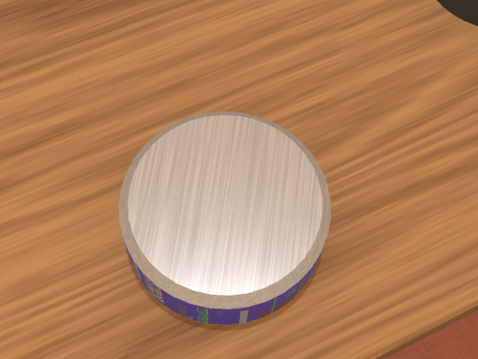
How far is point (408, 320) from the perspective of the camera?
0.30 m

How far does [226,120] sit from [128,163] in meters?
0.06

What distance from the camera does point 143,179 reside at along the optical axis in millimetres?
289

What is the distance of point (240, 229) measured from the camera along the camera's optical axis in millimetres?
281

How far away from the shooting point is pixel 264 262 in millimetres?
276

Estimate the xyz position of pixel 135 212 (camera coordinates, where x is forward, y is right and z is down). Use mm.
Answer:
(283, -40, 13)

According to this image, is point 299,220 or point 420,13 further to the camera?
point 420,13

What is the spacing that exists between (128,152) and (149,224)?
6.1 centimetres

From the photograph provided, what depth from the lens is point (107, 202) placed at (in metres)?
0.32

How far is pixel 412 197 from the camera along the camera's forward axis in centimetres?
32.8

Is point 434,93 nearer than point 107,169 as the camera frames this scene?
No

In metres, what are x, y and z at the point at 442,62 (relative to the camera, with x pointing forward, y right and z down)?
(0.358, 0.101, -0.058)

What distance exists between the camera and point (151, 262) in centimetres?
27.5

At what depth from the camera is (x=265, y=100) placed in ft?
1.14

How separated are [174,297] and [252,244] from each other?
0.04 m

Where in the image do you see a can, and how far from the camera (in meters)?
(224, 217), 0.283 meters

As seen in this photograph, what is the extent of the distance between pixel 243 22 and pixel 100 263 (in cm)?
14.1

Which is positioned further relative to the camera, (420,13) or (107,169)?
(420,13)
